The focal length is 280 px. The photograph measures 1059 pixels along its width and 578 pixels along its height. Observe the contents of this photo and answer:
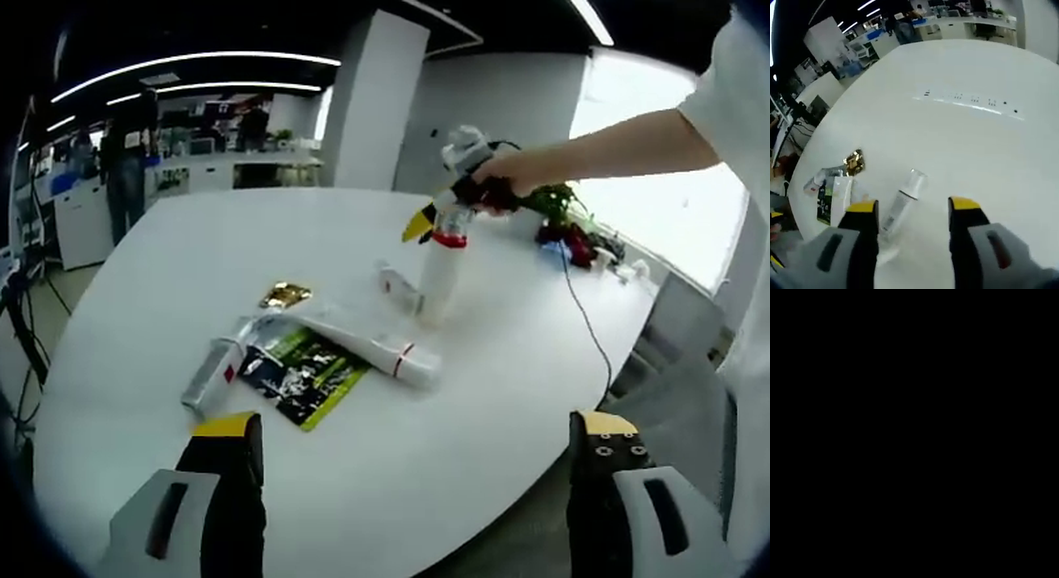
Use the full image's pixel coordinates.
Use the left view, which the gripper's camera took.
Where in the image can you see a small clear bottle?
(395,286)

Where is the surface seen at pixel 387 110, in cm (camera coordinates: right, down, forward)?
(-0.8, -183.3, 244.5)

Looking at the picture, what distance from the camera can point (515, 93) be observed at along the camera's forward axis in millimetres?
2029

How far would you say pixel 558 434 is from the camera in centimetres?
22.9

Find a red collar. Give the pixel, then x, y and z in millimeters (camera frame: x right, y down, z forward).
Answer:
(449, 238), at (75, -60, 319)

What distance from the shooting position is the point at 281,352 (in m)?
0.279

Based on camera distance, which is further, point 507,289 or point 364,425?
point 507,289

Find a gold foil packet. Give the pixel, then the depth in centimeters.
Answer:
(280, 295), 37.7 centimeters

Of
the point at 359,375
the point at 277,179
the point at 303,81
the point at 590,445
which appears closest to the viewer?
the point at 590,445

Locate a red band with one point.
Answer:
(405, 358)

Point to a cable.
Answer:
(589, 327)

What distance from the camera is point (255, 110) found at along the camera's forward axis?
311.2cm

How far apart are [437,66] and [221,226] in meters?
3.605

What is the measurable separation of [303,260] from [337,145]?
245.9 centimetres

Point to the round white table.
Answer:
(132, 303)

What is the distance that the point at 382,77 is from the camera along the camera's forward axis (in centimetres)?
217.8

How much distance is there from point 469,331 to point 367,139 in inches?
106.60

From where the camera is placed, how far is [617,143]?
20.8 centimetres

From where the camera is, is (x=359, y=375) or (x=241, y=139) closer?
(x=359, y=375)

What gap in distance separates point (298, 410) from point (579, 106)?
2795mm

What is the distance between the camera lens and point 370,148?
8.638 ft

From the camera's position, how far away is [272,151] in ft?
9.495

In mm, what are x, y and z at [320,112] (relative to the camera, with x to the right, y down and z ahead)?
(-1314, -3426, 4524)
